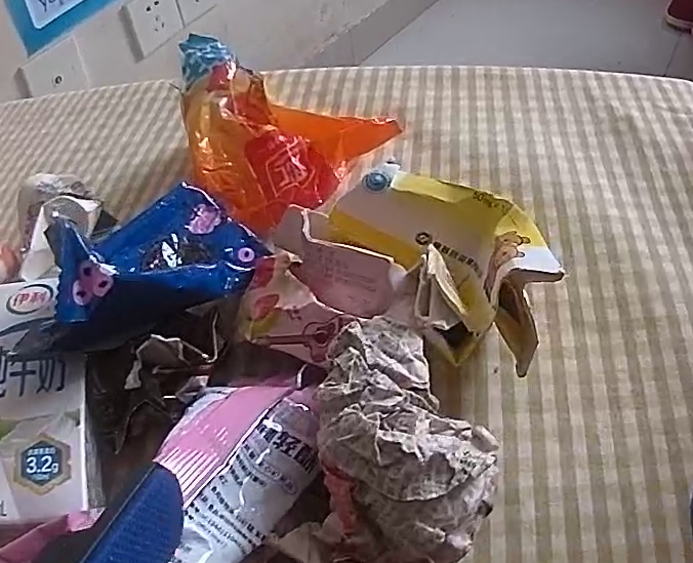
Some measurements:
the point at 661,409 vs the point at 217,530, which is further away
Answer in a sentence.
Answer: Ranking the point at 661,409 and the point at 217,530 by depth, the farther comes out as the point at 661,409.
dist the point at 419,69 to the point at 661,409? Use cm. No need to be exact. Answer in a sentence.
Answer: The distance from the point at 419,69 to the point at 661,409 is 27 cm.
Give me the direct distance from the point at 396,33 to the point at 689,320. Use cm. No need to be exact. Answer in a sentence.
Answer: The vector from the point at 396,33 to the point at 689,320 has a length of 127 cm.
